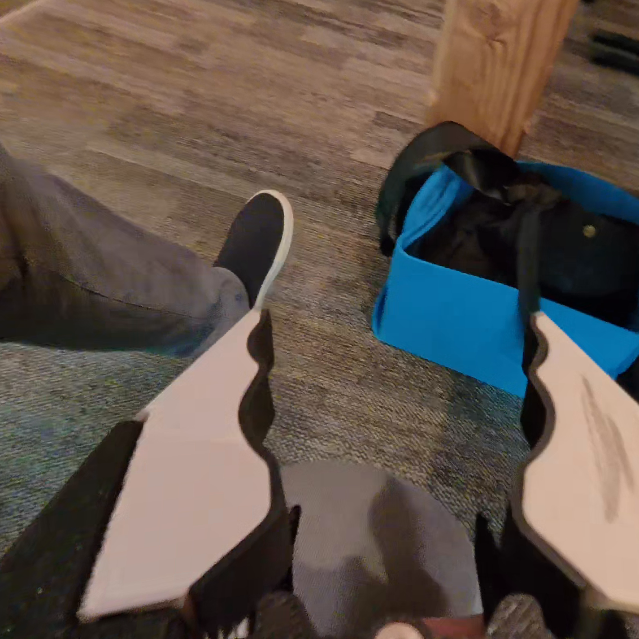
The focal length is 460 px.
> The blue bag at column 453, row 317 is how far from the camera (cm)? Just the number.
70.8
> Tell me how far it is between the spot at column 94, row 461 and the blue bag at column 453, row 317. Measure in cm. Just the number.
67.3
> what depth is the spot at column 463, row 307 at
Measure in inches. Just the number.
26.7
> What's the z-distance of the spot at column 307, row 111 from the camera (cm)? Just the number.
134.6
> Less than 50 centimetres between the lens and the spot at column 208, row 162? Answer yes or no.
no
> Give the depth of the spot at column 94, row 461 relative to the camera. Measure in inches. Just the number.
3.4
